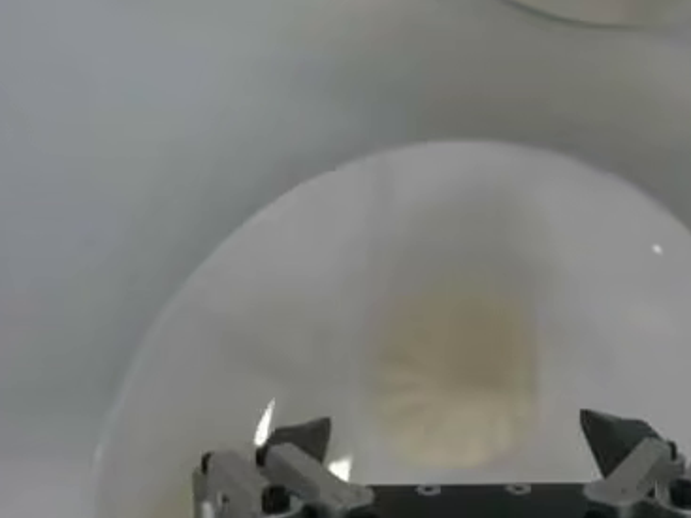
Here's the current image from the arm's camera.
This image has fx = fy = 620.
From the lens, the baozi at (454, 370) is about 27.3 cm away.
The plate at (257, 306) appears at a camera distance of 25.3 cm.
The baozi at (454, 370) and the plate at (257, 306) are 9.1 cm apart.
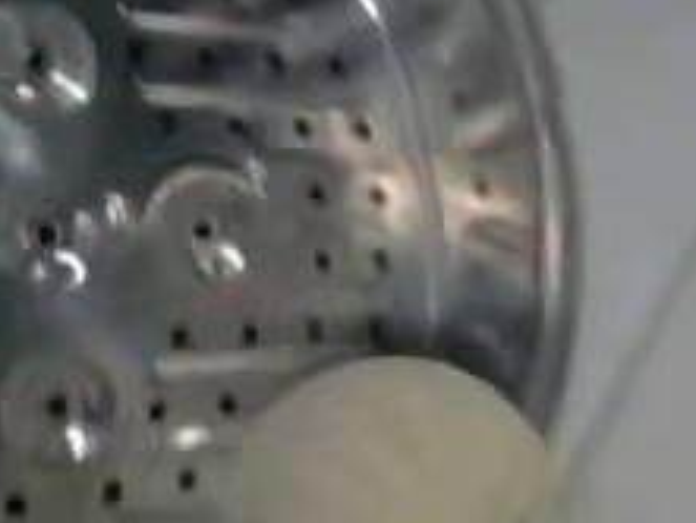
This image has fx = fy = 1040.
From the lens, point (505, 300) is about 35.0 cm away.
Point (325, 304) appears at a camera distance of 35.8 cm.
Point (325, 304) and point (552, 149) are 9.2 cm apart.
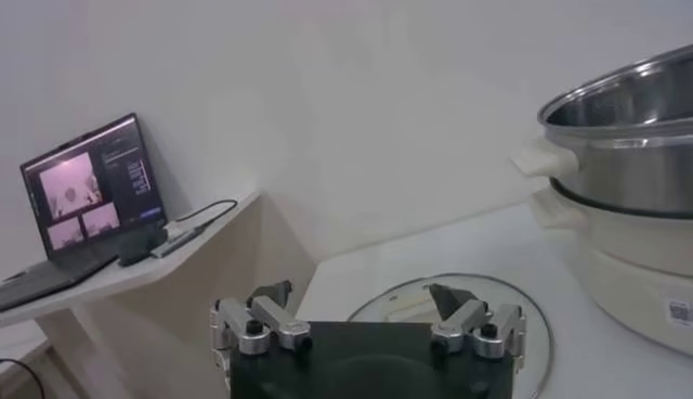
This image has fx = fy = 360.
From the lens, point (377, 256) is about 71.3 cm away.
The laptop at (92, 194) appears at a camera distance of 81.7 cm.
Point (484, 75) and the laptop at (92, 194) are 88.2 cm apart.
